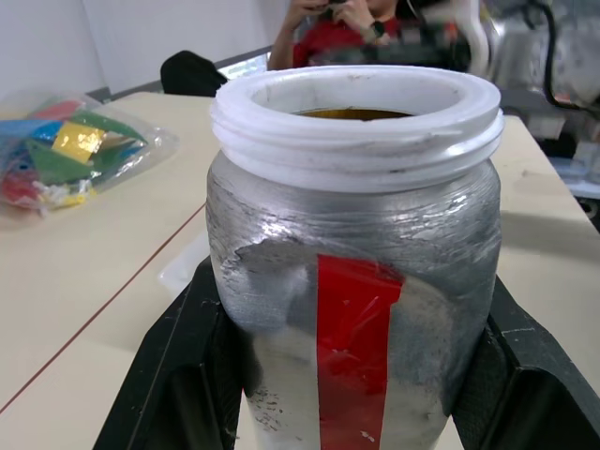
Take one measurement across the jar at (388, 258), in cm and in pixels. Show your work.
Real size ≈ 4.7 cm
Endpoints: (211, 254), (496, 261)
Size in pixels = √((496 - 211)² + (261 - 254)²) = 285 px
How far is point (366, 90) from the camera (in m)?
0.073
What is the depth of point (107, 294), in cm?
27.9
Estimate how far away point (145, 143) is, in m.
0.469
